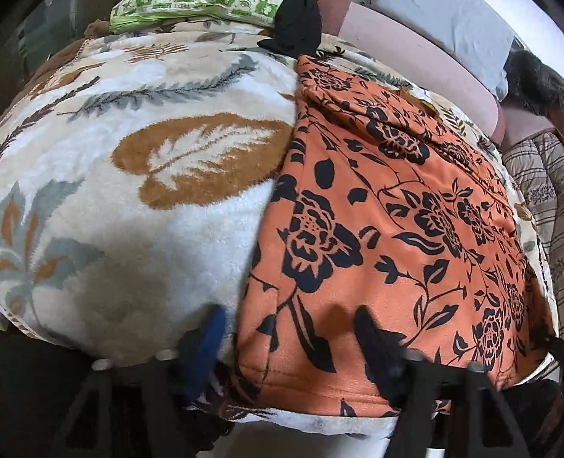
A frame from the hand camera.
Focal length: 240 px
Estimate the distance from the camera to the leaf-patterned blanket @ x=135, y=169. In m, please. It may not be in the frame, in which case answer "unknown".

0.147 meters

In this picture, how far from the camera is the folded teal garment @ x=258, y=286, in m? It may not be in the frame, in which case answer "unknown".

unknown

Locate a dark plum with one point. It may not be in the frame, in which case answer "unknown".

unknown

